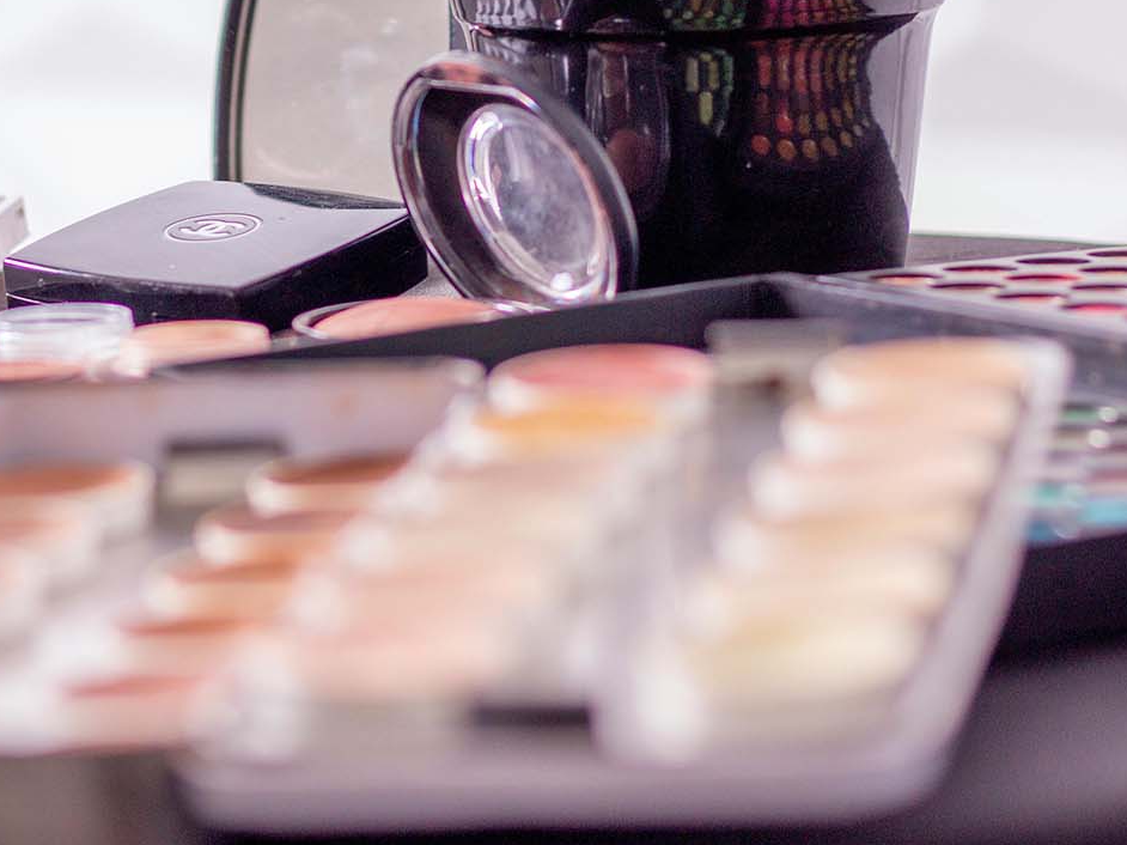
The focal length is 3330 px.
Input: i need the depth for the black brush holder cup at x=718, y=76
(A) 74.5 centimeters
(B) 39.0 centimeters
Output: A
